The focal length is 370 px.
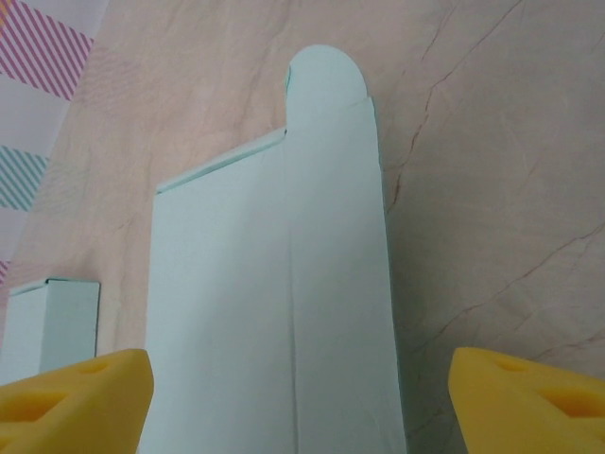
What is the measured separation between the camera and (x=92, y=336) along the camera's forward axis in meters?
0.313

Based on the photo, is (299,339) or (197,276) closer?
(299,339)

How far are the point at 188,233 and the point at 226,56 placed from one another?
5.85 inches

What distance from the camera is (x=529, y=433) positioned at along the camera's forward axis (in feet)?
0.209

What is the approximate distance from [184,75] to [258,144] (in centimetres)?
17.6

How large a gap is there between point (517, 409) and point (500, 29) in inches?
5.58

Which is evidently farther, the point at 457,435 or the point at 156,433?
the point at 156,433

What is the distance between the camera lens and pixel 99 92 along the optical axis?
0.411 m

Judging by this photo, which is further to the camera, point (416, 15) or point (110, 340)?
point (110, 340)

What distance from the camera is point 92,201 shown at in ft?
1.221

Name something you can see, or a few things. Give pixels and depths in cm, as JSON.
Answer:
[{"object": "flattened pale blue paper box", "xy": [285, 285], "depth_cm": 14.0}]

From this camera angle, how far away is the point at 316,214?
135mm

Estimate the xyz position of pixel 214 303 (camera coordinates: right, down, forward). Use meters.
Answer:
(-0.037, 0.033, 0.164)

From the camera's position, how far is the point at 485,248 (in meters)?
0.136

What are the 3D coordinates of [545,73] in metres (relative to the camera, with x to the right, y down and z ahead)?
(0.090, -0.056, 0.132)

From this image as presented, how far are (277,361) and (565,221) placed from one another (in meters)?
0.110

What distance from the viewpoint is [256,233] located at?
154 millimetres

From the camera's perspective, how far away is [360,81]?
133 millimetres
